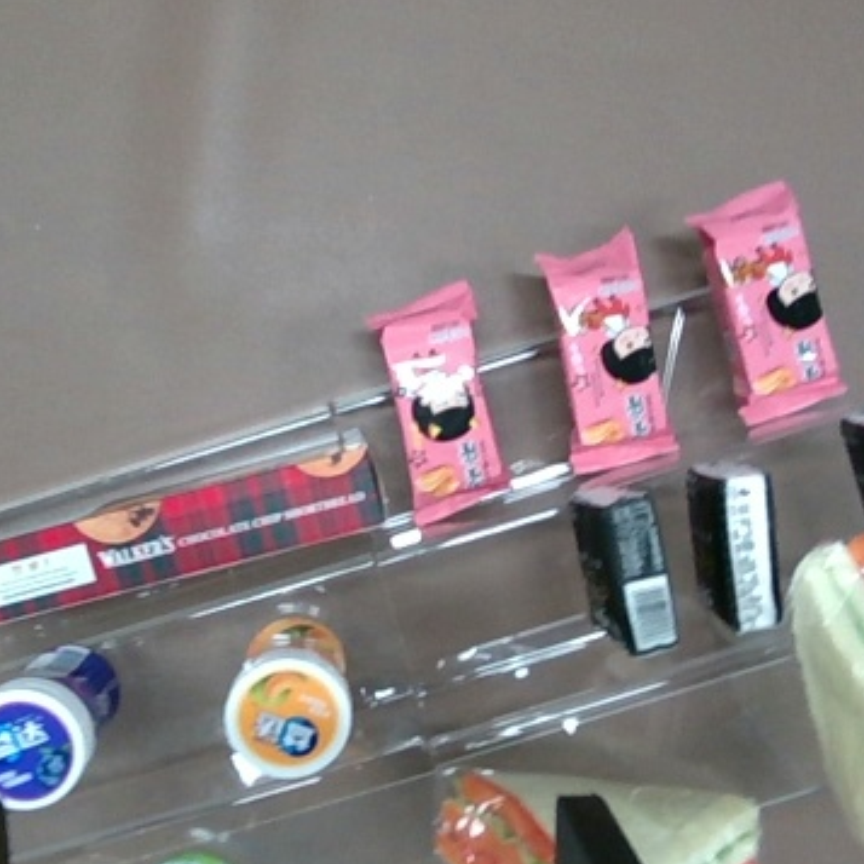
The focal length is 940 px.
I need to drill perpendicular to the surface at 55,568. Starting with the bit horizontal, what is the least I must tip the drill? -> around 85°
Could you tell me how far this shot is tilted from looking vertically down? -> around 6°
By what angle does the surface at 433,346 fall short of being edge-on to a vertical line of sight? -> around 88°
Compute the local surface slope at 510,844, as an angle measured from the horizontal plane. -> around 60°
